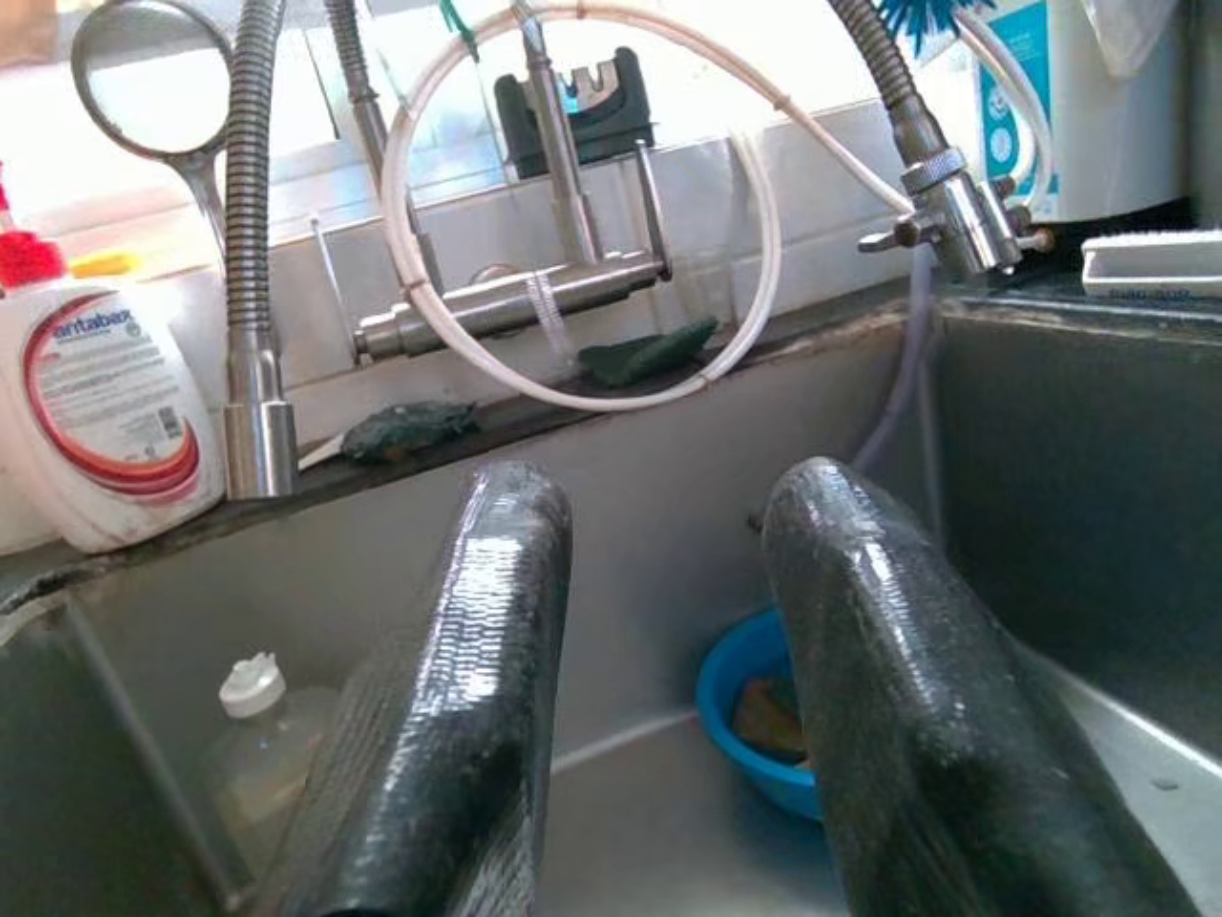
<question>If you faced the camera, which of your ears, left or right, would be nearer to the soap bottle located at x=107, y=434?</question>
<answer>right</answer>
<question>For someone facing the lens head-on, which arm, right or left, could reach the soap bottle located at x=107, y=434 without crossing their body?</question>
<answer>right</answer>
